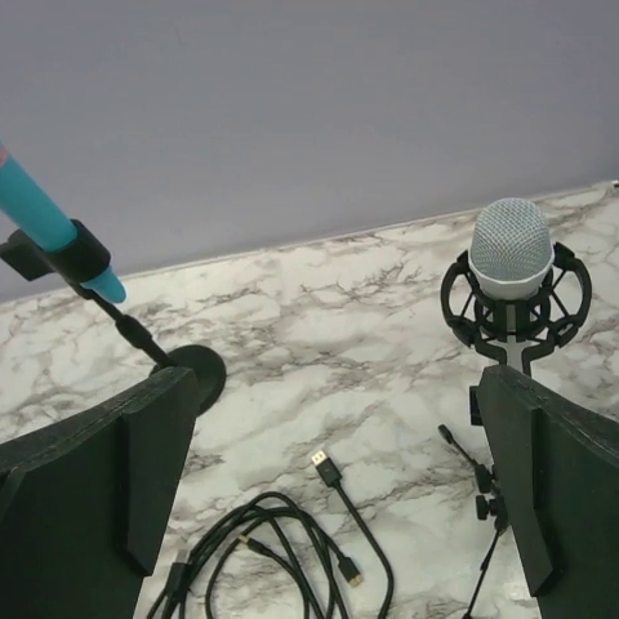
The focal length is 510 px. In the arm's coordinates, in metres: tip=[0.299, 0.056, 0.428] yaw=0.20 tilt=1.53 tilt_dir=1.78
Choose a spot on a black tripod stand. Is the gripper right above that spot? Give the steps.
Black tripod stand: pixel (17, 252)
Spot straight below the gripper: (447, 598)
Gap right in the picture: about -0.329 m
Gap up in the picture: about 0.241 m
Picture right, in the arm's axes = (cos(yaw), sin(yaw)) = (cos(0.20), sin(0.20)) = (0.980, 0.199)
Picture up, in the arm's axes = (-sin(yaw), cos(yaw)) = (-0.199, 0.980)
Move = gap right * picture right + gap up * picture up = -0.329 * (0.980, 0.199) + 0.241 * (-0.199, 0.980) = (-0.370, 0.171) m
Target = tip + move = (0.299, 0.056) + (-0.370, 0.171) = (-0.071, 0.227) m
Distance to move = sqrt((-0.370)^2 + 0.171^2) = 0.408 m
Lined up (within 0.02 m)? 0.408 >= 0.02, so no
